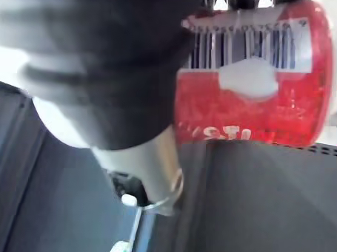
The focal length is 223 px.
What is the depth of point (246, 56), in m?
0.084
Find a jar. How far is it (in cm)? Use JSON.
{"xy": [254, 89], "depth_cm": 8.3}
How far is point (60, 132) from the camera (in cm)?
8.4
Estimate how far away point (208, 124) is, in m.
0.088
